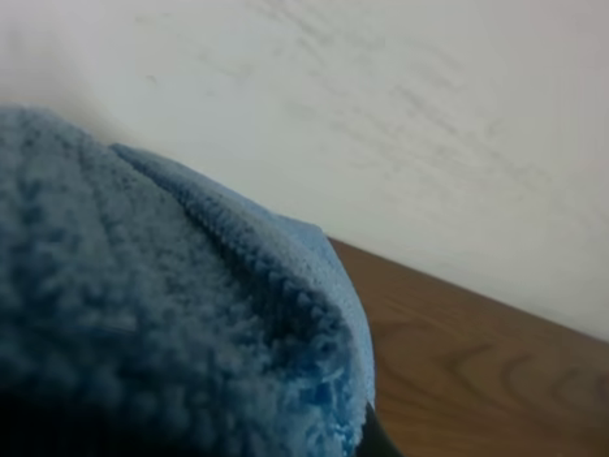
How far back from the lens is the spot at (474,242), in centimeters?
Approximately 47.6 cm.
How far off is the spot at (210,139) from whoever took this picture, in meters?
Roughly 0.350 m from the viewpoint.
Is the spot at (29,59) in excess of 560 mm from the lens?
No
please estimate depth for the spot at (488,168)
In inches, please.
Close to 15.5 in.
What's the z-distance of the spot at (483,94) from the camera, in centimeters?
About 33.5 cm from the camera.
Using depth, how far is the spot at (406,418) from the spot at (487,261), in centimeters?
About 23.2 cm.
